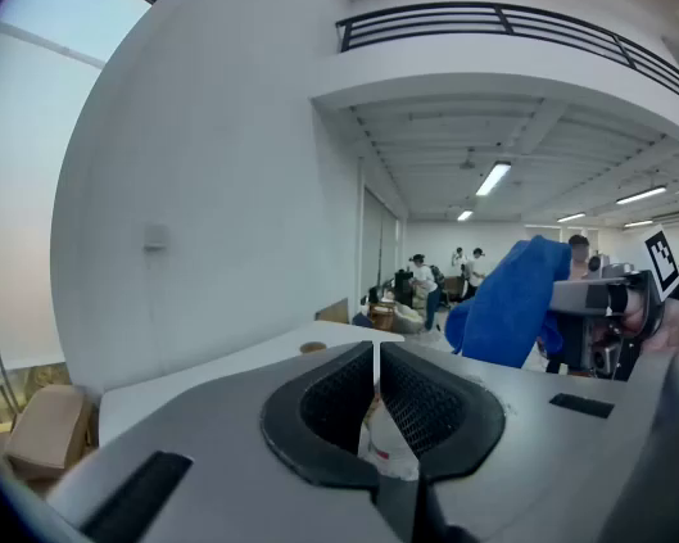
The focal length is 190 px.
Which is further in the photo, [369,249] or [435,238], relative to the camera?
[435,238]

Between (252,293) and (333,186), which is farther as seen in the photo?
(333,186)

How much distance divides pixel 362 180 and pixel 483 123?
1524mm

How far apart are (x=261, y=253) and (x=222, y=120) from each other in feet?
2.248

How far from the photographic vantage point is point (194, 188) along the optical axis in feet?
2.182

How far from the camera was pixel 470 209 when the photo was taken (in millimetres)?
3820

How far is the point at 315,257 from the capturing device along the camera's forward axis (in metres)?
1.530

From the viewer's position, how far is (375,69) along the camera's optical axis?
35.76 inches

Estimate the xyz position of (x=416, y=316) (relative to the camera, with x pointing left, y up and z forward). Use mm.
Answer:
(-1502, -922, 3645)

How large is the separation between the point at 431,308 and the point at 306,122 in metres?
3.580

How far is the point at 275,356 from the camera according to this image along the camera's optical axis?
83.7 centimetres

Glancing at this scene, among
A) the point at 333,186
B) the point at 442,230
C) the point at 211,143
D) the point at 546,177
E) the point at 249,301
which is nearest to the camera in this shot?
the point at 211,143

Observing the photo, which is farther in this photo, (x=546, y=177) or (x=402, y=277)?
(x=402, y=277)

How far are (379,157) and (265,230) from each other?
2.210 metres

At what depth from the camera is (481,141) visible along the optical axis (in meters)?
1.604

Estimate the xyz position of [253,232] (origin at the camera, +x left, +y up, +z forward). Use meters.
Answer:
(0.450, 0.192, 0.979)

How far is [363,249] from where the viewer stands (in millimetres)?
3154

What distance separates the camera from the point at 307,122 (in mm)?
1202

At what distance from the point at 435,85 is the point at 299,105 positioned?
0.954 meters

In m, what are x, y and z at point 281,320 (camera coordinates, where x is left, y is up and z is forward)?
(0.367, -0.310, 1.230)

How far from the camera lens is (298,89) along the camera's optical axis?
102.8 cm

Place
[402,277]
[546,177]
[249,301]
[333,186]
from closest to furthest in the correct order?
[249,301], [333,186], [546,177], [402,277]

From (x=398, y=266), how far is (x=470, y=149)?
3.908 metres
